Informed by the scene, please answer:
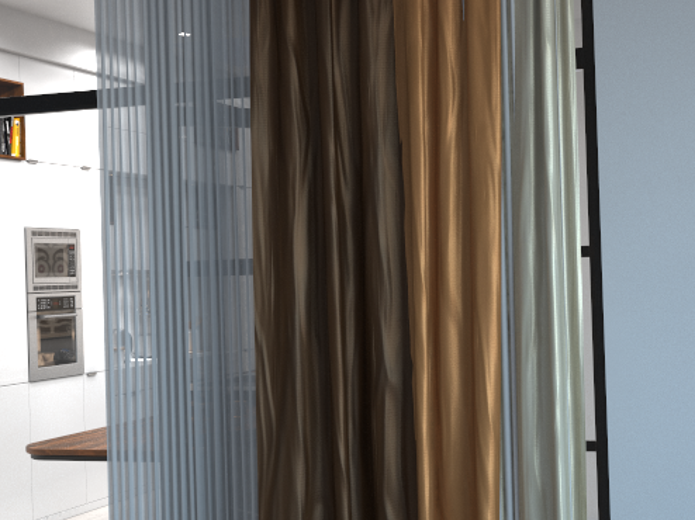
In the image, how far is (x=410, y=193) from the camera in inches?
123

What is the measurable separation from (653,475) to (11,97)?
88.4 inches

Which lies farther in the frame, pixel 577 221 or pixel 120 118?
pixel 120 118

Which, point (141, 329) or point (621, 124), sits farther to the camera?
point (141, 329)

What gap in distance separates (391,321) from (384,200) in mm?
303

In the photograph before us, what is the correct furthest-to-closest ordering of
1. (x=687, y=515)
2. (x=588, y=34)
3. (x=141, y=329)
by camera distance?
(x=141, y=329), (x=588, y=34), (x=687, y=515)

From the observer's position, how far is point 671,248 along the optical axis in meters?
2.95

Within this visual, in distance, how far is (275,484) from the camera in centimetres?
313

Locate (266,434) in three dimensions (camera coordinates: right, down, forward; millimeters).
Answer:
(-199, 436, 3136)

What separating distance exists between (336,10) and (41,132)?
5656mm

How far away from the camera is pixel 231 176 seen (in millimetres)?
3356

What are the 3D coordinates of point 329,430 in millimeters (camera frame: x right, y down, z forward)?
(-43, 431, 3158)

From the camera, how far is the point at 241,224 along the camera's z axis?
11.0 ft

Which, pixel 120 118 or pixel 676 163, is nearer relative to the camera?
pixel 676 163

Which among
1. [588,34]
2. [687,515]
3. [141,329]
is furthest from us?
[141,329]

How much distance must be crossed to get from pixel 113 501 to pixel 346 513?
74 cm

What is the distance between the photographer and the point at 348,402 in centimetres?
317

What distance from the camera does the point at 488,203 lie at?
118 inches

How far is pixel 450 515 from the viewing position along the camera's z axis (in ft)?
10.0

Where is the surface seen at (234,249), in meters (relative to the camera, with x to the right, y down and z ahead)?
(-0.30, -0.03, 3.36)

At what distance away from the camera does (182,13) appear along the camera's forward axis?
134 inches

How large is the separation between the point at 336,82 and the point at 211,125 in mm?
406

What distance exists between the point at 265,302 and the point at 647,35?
3.77 ft
